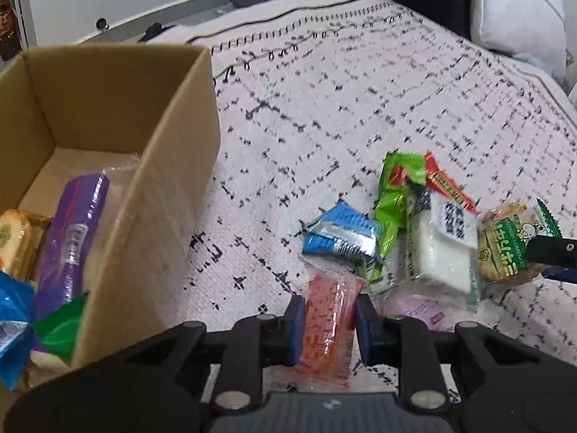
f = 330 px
[request] How much distance separates the camera from the purple tube located at (69, 236) in inches? No need to be exact.
[reply] 5 in
[request] what's the real distance the purple tube located at (69, 236) to the pillow located at (516, 0)
Measure in inches. No need to be exact.
[reply] 26 in
